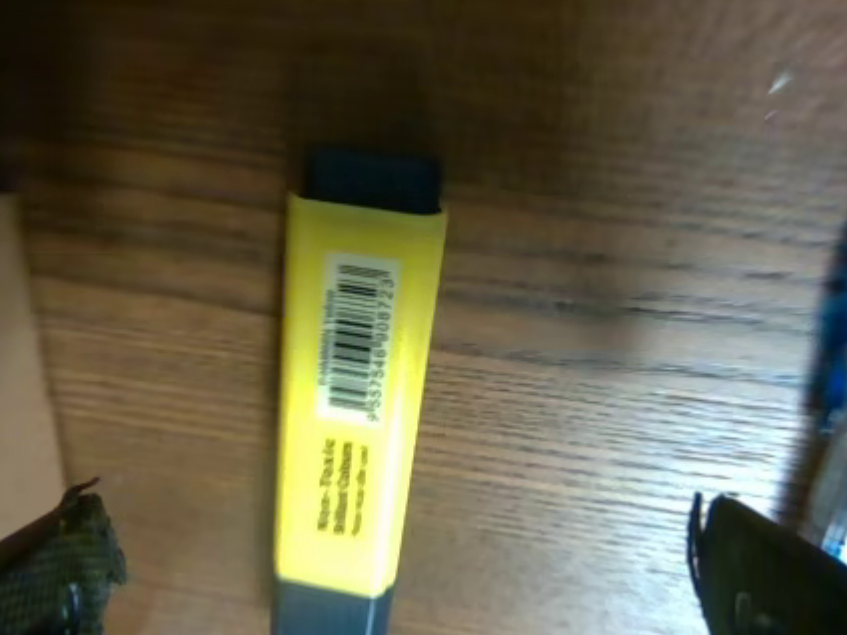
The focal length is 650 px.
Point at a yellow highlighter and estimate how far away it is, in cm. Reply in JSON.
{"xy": [366, 216], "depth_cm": 10.2}
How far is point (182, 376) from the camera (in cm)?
13.4
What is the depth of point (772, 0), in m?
0.097
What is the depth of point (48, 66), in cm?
11.7
